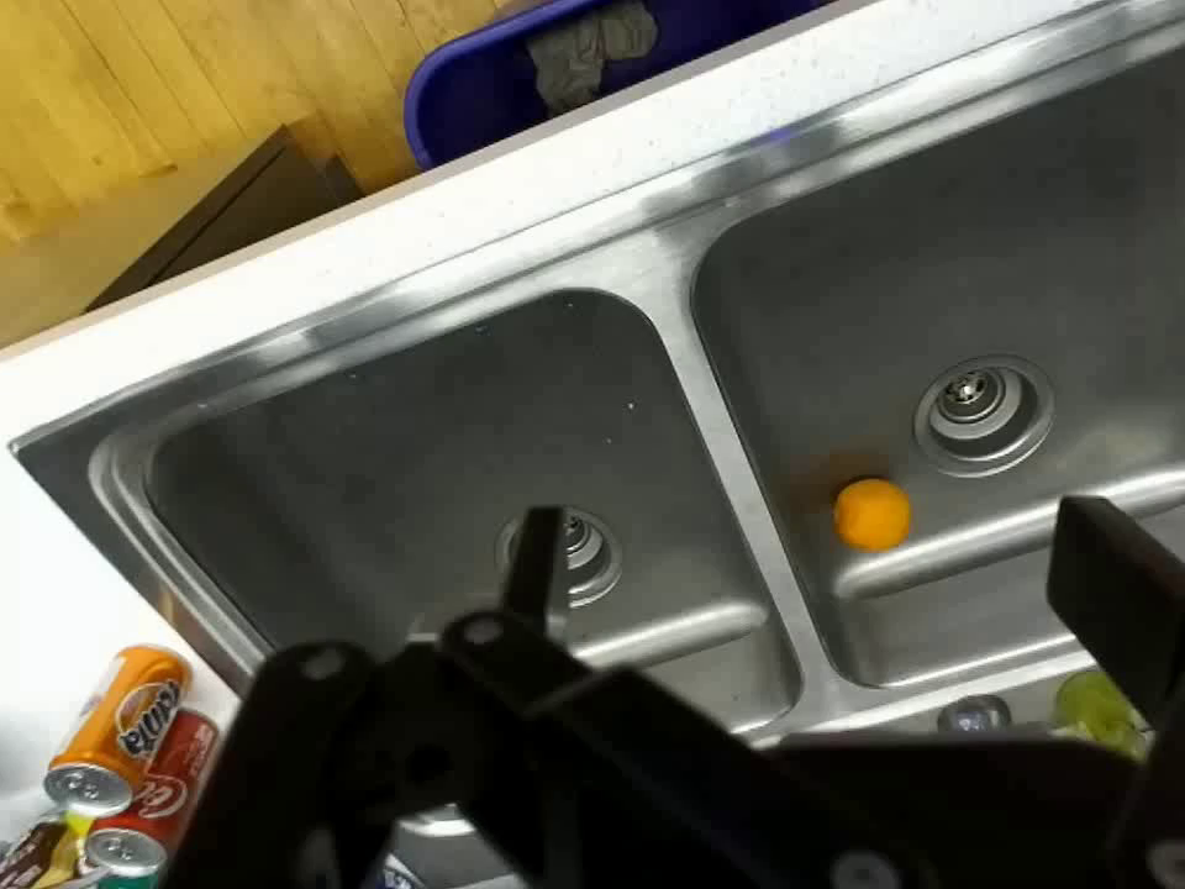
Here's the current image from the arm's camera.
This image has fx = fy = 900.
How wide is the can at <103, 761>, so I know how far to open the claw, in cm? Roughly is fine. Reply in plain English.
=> 5cm, roughly.
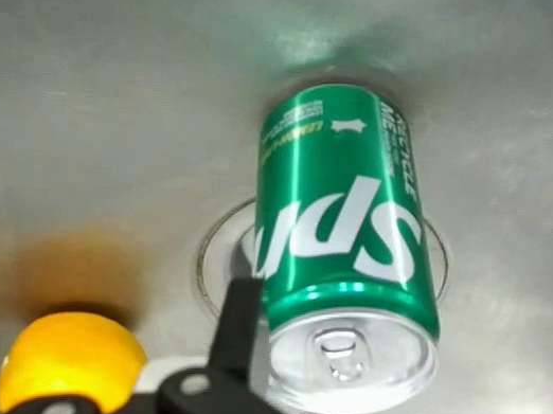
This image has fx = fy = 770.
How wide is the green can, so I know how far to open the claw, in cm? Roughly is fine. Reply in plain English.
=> 5cm, roughly.
